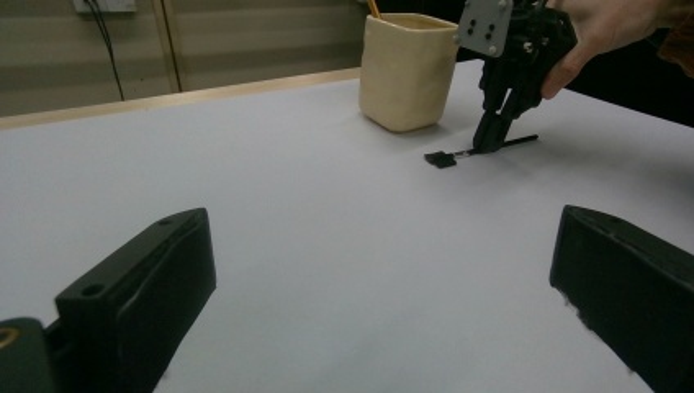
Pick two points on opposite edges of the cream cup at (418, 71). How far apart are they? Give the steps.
Physical size ≈ 9.9 cm
Opposite edges: (362, 62), (452, 77)
Size in the image = √((452 - 362)² + (77 - 62)²) = 91 px
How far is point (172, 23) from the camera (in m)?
1.304
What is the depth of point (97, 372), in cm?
5.6
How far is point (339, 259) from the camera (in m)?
0.237
